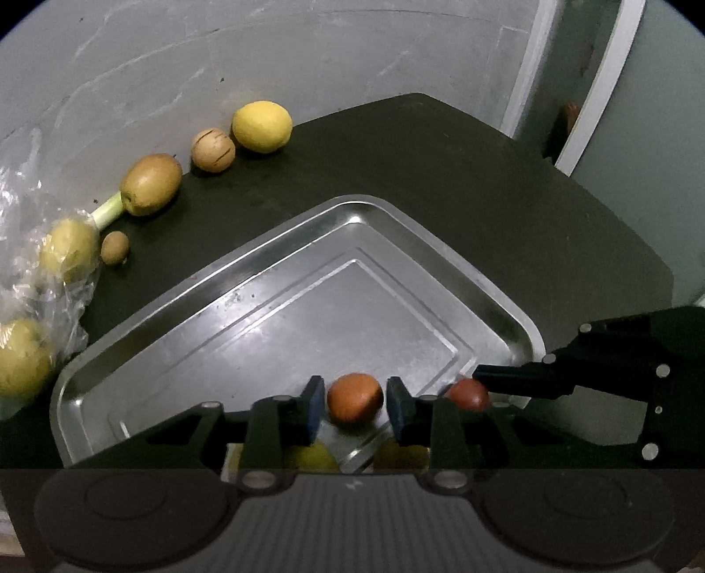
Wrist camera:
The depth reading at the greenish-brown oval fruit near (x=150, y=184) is 9.0 inches.
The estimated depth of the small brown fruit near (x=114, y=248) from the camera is 8.4 inches.
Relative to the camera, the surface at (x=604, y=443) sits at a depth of 7.0 inches.
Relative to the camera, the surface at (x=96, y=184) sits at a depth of 8.8 inches.
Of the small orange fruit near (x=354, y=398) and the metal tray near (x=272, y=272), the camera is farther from the metal tray.
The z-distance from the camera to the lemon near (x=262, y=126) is 11.0 inches.
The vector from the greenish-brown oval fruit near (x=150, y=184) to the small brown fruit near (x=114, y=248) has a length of 2.5 inches.
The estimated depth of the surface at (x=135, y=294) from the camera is 8.4 inches.
